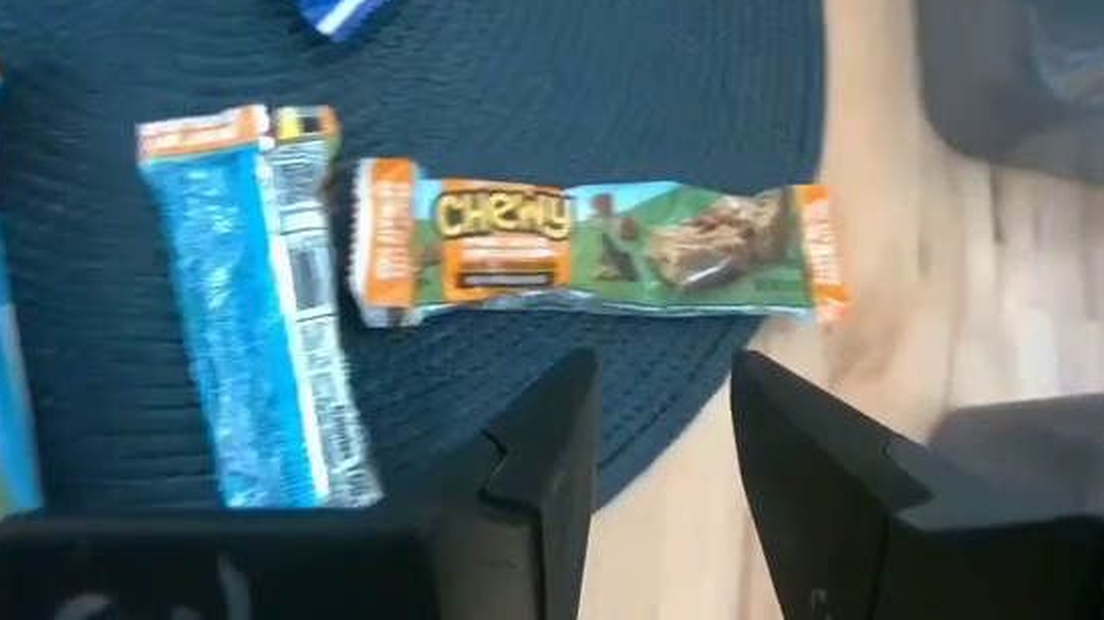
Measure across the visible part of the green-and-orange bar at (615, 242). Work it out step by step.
Actual size ≈ 12.4 cm
Opposite edges: (357, 242), (812, 242)
Apparent size = 812 - 357 = 455 px
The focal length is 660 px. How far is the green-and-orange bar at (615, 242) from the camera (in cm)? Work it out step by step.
Distance from the camera = focal length × actual size / apparent size = 660 × 12.4 / 455 = 18.0 cm
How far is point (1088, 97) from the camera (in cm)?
22.1
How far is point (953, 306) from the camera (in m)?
0.224
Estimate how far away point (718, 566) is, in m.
0.176
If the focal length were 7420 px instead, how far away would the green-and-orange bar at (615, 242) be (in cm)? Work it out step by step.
Distance from the camera = focal length × actual size / apparent size = 7420 × 12.4 / 455 = 202.2 cm
